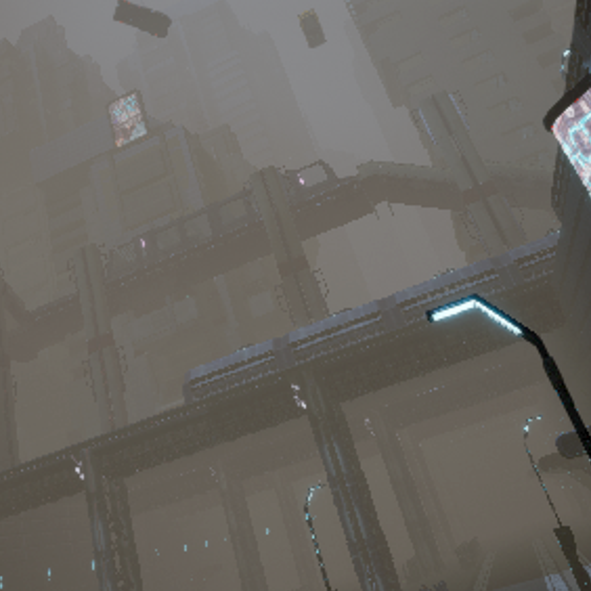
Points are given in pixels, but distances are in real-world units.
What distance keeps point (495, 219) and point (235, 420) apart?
22.3m

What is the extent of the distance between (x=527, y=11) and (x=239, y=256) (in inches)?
1505

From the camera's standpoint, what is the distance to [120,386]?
50997mm

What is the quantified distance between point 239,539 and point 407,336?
28.7m

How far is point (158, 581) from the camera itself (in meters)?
67.2

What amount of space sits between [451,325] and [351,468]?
28.3ft

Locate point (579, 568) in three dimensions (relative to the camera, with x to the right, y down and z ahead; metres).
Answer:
(8.12, 7.72, 21.80)

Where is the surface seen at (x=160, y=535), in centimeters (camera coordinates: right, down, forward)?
(-1407, 2353, 7049)

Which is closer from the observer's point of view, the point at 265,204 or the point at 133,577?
the point at 133,577

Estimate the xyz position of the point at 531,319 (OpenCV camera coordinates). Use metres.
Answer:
(11.15, 0.82, 34.03)

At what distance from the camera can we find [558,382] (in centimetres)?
663

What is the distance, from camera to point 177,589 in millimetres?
70217

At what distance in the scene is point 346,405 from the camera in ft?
166

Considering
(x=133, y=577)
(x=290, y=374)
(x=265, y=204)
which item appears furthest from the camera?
(x=265, y=204)

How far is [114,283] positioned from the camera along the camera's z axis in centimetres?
5554

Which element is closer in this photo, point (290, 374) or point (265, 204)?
point (290, 374)

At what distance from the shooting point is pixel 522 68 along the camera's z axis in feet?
209

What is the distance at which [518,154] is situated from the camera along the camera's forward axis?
61904 millimetres

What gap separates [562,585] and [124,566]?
2273 cm

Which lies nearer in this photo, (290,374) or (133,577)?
(290,374)

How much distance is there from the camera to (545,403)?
62.7m

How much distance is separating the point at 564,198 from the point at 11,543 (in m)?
43.9

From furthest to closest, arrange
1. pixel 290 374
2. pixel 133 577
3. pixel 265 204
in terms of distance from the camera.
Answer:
pixel 265 204, pixel 133 577, pixel 290 374
